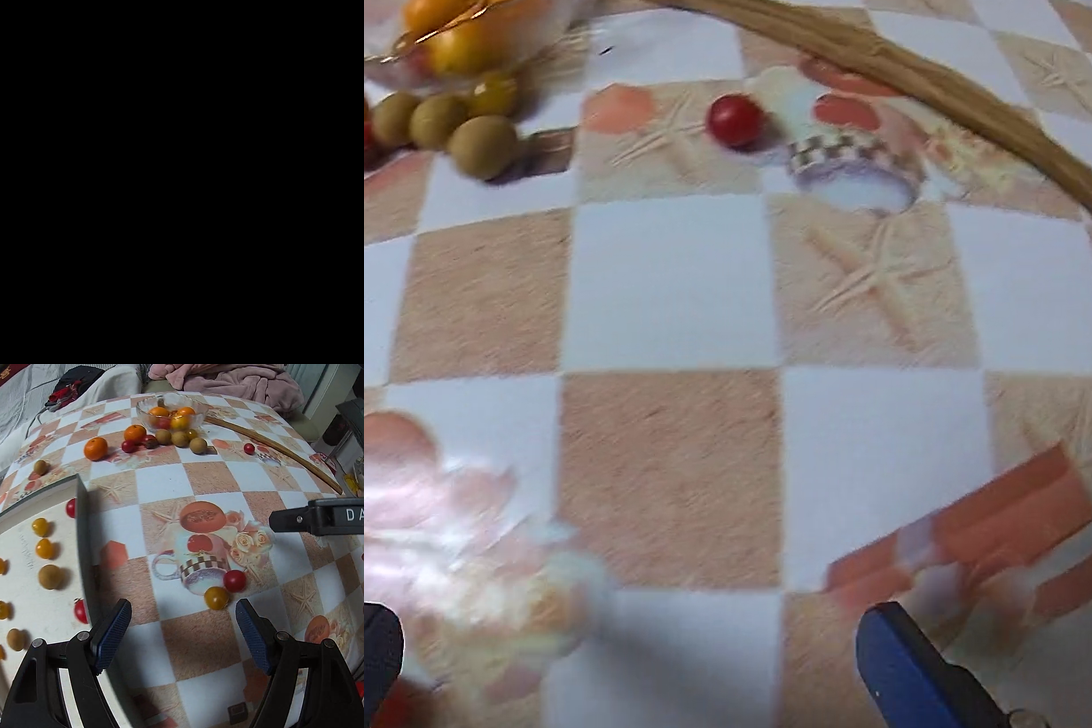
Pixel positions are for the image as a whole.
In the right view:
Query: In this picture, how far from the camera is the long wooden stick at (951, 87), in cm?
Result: around 19.3cm
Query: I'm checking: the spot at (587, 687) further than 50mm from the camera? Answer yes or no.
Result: yes
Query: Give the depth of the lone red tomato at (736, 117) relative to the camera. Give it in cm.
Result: around 17.9cm
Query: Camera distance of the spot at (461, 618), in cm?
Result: around 13.6cm
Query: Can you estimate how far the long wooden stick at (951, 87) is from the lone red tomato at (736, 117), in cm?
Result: around 9.5cm
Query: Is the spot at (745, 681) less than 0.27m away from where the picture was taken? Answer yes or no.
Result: yes
